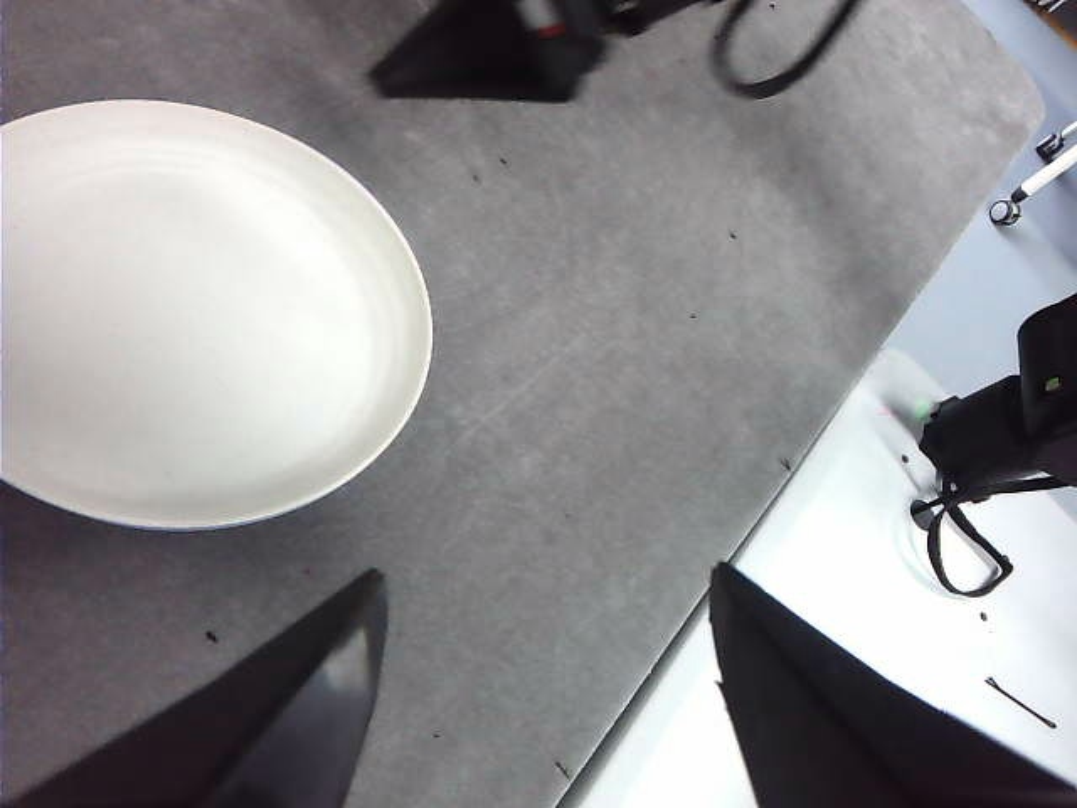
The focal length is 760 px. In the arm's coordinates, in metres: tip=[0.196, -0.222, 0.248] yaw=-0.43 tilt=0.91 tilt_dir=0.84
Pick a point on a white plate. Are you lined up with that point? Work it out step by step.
White plate: pixel (219, 329)
Where the gripper would land if lowered straight down: (355, 729)
Gap right in the image ≈ -0.080 m
Gap up in the image ≈ 0.149 m
Image right, in the arm's axes = (cos(yaw), sin(yaw)) = (cos(-0.43), sin(-0.43)) = (0.909, -0.417)
Image up, in the arm's axes = (-sin(yaw), cos(yaw)) = (0.417, 0.909)
Move = gap right × image right + gap up × image up = -0.080 × (0.909, -0.417) + 0.149 × (0.417, 0.909) = (-0.011, 0.169) m
Goal = tip + move = (0.196, -0.222) + (-0.011, 0.169) = (0.185, -0.053) m
Length of the move = √((-0.011)² + 0.169²) = 0.169 m
Lined up (within 0.02 m)? 0.169 ≥ 0.02, so no
